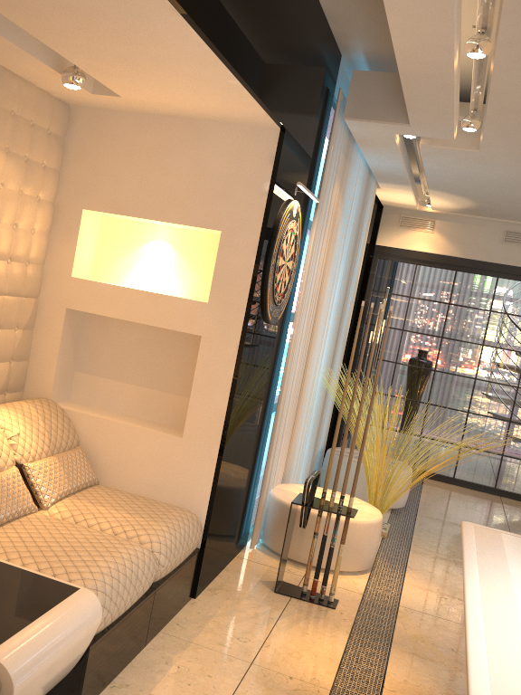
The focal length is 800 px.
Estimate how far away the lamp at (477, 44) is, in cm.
330.3
